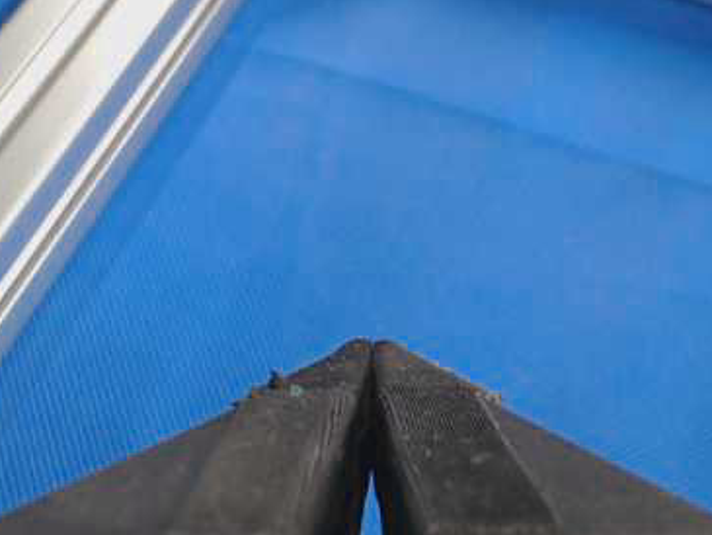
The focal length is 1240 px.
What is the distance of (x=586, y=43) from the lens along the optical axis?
0.962 feet

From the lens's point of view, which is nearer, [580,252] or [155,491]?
[155,491]

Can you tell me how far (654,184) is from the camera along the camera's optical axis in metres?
0.27

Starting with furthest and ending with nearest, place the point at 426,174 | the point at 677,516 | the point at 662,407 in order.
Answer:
the point at 426,174
the point at 662,407
the point at 677,516

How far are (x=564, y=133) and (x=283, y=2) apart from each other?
0.244ft

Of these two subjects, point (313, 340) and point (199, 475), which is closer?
point (199, 475)

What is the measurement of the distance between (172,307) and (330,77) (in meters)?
0.07

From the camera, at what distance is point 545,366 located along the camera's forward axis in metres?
0.24

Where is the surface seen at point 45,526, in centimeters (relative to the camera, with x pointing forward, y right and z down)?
(7.8, -2.0, 1.6)

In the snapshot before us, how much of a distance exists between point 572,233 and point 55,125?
10.6 centimetres

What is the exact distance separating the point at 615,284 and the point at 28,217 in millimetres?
115

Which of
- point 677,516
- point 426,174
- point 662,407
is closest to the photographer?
point 677,516

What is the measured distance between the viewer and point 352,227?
257 millimetres

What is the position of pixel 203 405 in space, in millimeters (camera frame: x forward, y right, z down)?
(230, -28, 26)

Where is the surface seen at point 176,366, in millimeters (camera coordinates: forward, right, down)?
(235, -34, 19)

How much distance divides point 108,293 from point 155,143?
39mm

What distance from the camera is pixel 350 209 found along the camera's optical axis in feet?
0.85

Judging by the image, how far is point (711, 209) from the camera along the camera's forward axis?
0.861 ft

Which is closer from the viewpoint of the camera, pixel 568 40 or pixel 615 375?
pixel 615 375

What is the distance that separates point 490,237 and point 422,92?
44mm

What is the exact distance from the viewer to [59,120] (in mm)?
241

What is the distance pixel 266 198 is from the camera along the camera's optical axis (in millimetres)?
260

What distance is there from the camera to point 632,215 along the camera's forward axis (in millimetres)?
261
